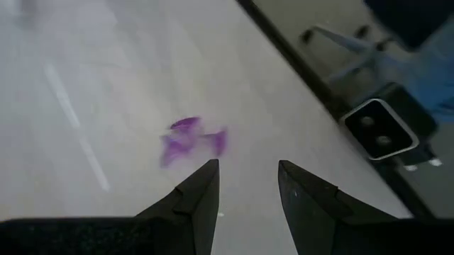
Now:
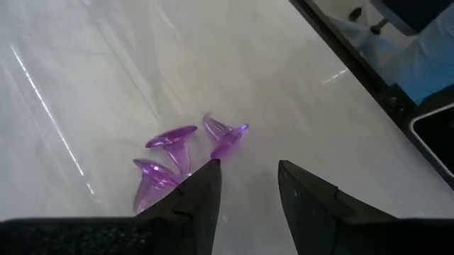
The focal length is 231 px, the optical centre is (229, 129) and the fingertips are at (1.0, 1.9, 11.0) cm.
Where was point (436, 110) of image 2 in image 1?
[359, 107]
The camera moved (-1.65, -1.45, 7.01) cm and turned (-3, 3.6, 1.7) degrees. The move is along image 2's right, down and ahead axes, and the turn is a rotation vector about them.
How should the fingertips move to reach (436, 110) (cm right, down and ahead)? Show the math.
In image 1: (359, 107)
Lens distortion: small
Without the rotation = (359, 107) rotated by (3, -3.6, -1.7) degrees = (340, 92)
Disparity in x = 340 − 436 = -96 px
Pixels from centre = 340 − 229 = 111 px
Depth = (focal length × move right − pixels from centre × move ahead) ÷ disparity = (231 × (-1.65) − 111 × 7.01) ÷ (-96) = (-381.15 − 778.11) ÷ (-96) = -1159.26 ÷ (-96) = 12.1 cm
Right of the camera ≈ 11.1 cm
Down from the camera ≈ -1.0 cm
Offset = (right, down, depth) − fingertips = (11.1, -1.0, 12.1) − (1.0, 1.9, 11.0) = (10.1, -2.9, 1.1) cm
Would the fingertips close on that exact spot? no
